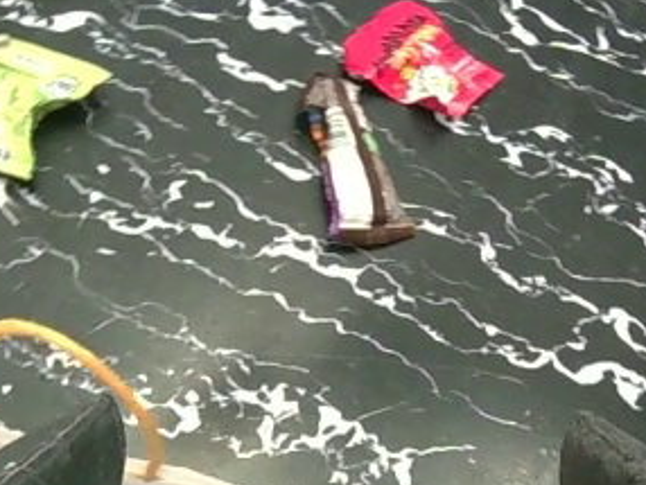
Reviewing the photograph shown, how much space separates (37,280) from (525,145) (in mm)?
345

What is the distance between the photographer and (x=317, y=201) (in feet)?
1.930

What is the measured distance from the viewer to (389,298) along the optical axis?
56.2cm

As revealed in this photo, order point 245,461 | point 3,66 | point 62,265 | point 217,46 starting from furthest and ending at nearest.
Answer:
point 217,46
point 3,66
point 62,265
point 245,461

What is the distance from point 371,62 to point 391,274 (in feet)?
0.525

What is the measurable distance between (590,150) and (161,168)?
306 mm

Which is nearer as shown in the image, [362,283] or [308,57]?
[362,283]

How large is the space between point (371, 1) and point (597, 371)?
0.321m

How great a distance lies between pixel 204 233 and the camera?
56.5cm

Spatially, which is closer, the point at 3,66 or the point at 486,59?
the point at 3,66

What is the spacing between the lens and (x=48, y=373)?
1.662ft

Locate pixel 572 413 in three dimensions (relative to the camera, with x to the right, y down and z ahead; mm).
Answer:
(156, 107, 544)

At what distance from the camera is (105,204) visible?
564mm

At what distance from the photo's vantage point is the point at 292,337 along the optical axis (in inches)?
21.26

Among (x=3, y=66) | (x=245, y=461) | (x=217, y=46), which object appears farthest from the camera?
(x=217, y=46)

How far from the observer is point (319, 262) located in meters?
0.567

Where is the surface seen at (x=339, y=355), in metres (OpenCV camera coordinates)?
(0.010, 0.069, 0.539)

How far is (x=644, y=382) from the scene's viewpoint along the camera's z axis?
0.562m

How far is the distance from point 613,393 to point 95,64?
1.330 feet

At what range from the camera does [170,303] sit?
53.9 centimetres

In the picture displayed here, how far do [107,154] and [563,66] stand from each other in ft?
1.131

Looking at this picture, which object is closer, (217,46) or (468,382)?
(468,382)

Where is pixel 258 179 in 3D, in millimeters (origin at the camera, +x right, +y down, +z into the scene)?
(-42, -41, 590)
